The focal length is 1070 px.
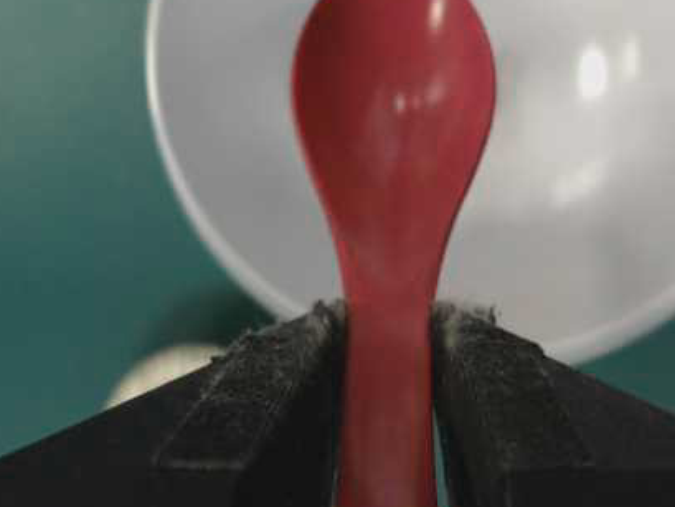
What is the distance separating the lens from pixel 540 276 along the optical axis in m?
0.265

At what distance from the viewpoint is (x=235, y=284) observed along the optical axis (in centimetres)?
32.3

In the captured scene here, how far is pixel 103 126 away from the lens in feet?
1.102

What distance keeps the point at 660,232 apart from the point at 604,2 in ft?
0.218

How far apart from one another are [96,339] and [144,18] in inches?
3.90

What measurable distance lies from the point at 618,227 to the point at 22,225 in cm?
18.5

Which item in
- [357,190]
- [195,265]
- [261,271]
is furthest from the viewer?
[195,265]

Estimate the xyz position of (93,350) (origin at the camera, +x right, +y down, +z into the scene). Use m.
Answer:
(-0.075, 0.030, 0.334)

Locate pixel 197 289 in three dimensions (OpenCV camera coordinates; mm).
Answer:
(-42, 11, 326)

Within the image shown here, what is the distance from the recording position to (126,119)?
1.096ft

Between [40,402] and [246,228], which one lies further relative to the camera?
[40,402]

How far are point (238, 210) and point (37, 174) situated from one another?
0.103 metres

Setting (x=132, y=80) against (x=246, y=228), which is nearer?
(x=246, y=228)

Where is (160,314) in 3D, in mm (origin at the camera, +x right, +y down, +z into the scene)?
(-53, 19, 329)

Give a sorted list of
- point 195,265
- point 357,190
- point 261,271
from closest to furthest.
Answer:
1. point 357,190
2. point 261,271
3. point 195,265

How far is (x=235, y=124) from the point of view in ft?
0.902

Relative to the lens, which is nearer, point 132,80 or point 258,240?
point 258,240

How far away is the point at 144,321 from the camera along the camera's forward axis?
330 mm

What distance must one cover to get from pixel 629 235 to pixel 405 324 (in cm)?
11.7

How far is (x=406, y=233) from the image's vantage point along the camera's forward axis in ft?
0.561

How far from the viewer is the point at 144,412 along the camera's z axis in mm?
104

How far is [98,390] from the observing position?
1.093 feet

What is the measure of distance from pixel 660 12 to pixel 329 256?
0.340ft
